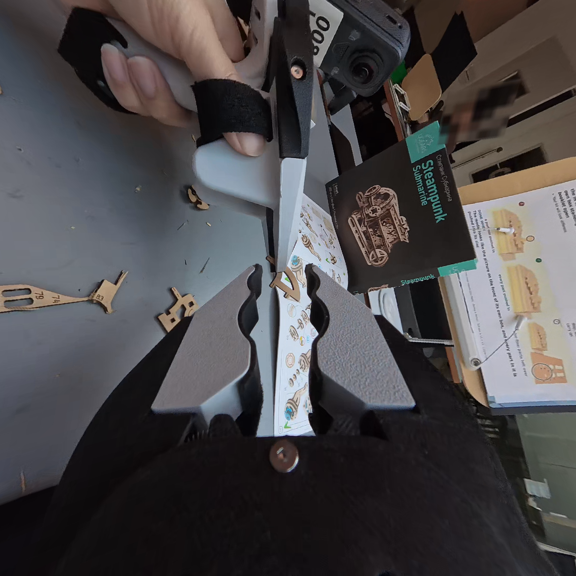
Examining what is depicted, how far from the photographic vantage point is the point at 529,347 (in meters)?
0.336

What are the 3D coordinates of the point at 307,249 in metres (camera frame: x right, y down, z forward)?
(0.023, -0.047, 0.293)

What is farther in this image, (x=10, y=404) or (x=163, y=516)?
(x=10, y=404)

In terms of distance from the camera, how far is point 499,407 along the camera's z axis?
0.336m

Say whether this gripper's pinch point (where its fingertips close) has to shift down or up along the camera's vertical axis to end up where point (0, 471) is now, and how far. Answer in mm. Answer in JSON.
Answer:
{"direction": "down", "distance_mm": 90}

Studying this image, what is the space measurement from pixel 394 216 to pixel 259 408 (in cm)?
29.9

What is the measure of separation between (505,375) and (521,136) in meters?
4.860

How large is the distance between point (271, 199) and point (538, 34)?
18.821 feet

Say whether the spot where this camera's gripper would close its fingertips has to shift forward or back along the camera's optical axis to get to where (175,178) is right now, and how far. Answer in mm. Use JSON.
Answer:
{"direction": "forward", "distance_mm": 43}

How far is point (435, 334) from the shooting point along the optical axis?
3.834 feet

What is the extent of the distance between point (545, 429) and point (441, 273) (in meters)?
4.405

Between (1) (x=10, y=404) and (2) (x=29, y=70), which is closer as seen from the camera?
(1) (x=10, y=404)

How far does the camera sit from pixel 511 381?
337 mm

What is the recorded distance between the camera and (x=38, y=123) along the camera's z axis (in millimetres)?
136

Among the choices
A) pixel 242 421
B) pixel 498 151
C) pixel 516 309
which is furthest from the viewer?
pixel 498 151

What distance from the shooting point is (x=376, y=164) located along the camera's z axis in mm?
360

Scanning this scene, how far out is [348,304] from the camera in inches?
3.94

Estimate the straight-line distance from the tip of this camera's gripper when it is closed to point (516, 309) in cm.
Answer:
38.3

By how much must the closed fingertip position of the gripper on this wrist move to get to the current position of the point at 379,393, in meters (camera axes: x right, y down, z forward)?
(0.027, 0.042, -0.087)

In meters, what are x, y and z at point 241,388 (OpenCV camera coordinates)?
(-0.013, 0.029, 0.070)

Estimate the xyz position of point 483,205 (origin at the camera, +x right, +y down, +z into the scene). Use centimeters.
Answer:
(29.9, -12.7, 37.0)

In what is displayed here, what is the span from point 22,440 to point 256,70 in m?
0.213

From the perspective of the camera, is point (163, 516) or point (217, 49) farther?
point (217, 49)

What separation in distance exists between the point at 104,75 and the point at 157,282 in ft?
0.371

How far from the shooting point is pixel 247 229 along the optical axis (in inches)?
9.74

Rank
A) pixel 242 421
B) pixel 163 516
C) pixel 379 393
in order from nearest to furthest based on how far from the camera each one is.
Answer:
pixel 163 516 < pixel 379 393 < pixel 242 421

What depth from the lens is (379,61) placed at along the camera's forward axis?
163mm
